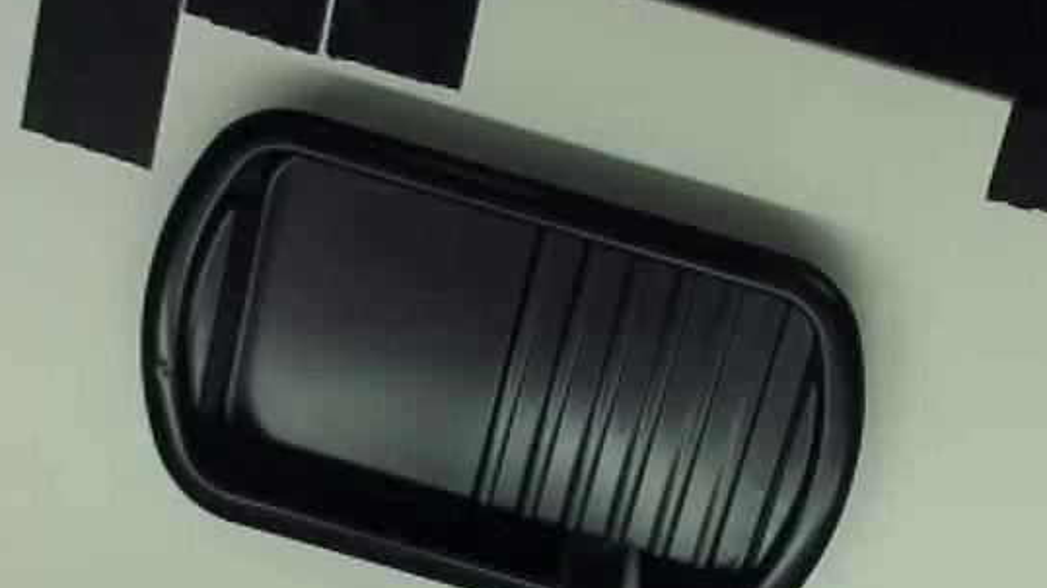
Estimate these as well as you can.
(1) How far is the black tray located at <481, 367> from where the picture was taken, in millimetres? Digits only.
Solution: 533
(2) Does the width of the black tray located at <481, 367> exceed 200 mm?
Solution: no
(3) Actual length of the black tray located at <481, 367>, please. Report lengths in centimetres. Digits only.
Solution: 26.1
